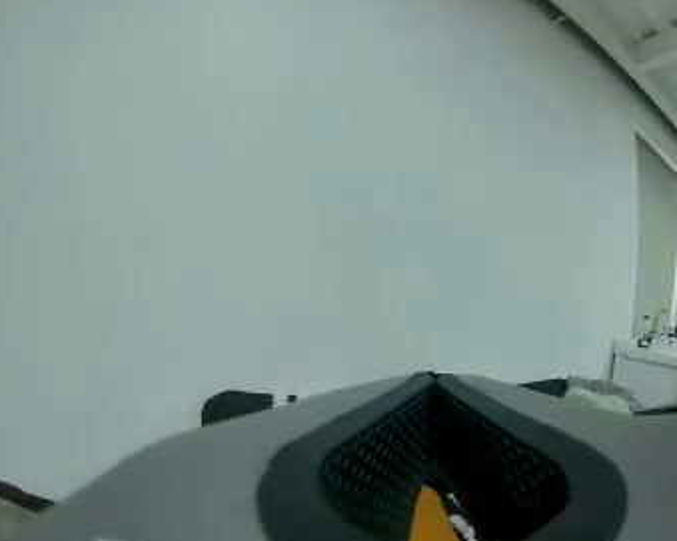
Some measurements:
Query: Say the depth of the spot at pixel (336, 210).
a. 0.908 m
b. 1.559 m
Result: a. 0.908 m
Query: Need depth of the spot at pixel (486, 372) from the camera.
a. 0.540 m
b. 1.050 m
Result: b. 1.050 m
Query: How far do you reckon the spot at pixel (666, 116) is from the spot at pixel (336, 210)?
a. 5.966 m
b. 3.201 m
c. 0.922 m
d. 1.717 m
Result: b. 3.201 m
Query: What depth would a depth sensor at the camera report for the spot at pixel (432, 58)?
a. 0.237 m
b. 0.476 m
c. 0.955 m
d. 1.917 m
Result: c. 0.955 m
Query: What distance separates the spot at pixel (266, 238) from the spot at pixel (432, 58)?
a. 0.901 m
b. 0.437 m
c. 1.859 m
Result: a. 0.901 m
